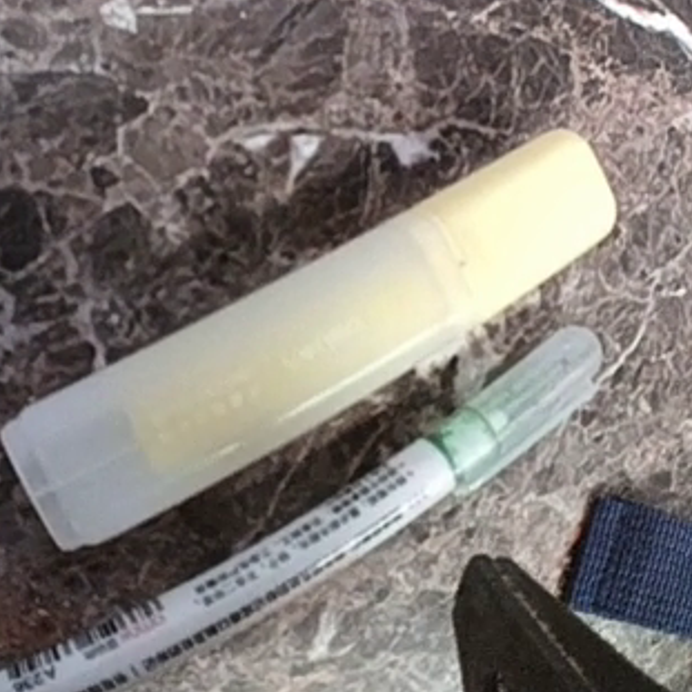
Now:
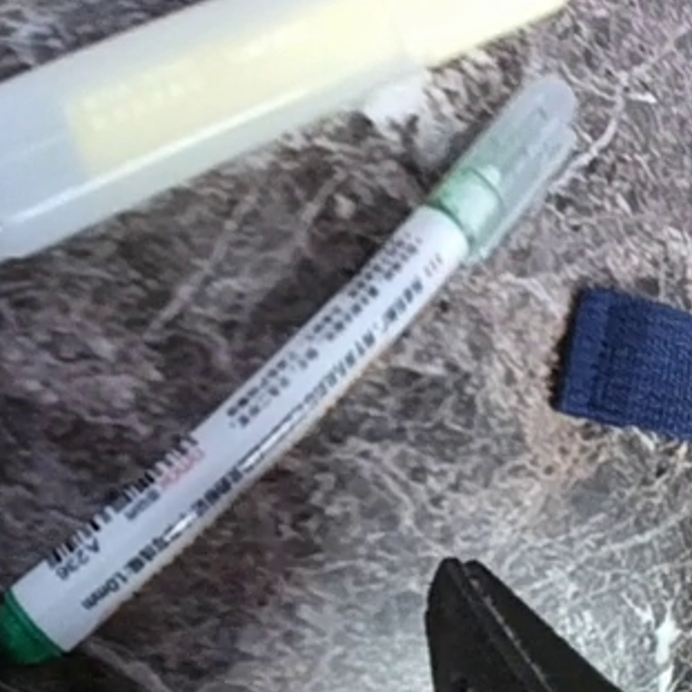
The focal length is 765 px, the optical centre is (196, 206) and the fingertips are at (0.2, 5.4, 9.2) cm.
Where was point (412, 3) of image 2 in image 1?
[464, 277]
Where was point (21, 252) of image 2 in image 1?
[95, 541]
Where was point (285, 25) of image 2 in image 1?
[340, 322]
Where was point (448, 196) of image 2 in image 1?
[449, 436]
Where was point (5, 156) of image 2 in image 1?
[79, 470]
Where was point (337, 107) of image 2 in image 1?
[384, 382]
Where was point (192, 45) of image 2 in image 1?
[250, 350]
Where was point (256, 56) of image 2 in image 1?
[310, 358]
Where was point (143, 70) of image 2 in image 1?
[205, 380]
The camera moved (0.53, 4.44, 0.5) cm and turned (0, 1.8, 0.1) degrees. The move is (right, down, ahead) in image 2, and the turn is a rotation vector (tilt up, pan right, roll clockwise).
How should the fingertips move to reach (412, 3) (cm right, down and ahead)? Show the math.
Same point in image 1: (464, 277)
Lens distortion: large, but it has little effect on this depth
With the camera's turn undone = (464, 277) rotated by (0, -1.8, -0.1) degrees = (437, 276)
Disparity in y = 276 - 3 = 273 px
Pixels from centre = 276 - 206 = 70 px
Depth = (focal length * move down - pixels from centre * move ahead) / disparity = (765 * 4.44 - 70 * 0.5) / 273 = (3396.6 - 35) / 273 = 3361.6 / 273 = 12.3 cm
Right of the camera ≈ 3.7 cm
Down from the camera ≈ -3.4 cm
From the fingertips = (right, down, depth) - fingertips = (3.7, -3.4, 12.3) - (0.2, 5.4, 9.2) = (3.5, -8.8, 3.1) cm
Would closing now pinch that exact spot? no
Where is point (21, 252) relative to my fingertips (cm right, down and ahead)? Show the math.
Same point in image 1: (95, 541)
Lens distortion: too large to triangulate
Estimated depth ≈ 10.2 cm
Right of the camera = (x - centre x) * depth / focal length = (21 - 196) * 10.2 / 765 = -2.3 cm
Down from the camera = (y - centre y) * depth / focal length = (252 - 206) * 10.2 / 765 = 0.6 cm
From the fingertips = (right, down, depth) - fingertips = (-2.3, 0.6, 10.2) - (0.2, 5.4, 9.2) = (-2.5, -4.8, 1.0) cm
Would closing now pinch that exact spot? no
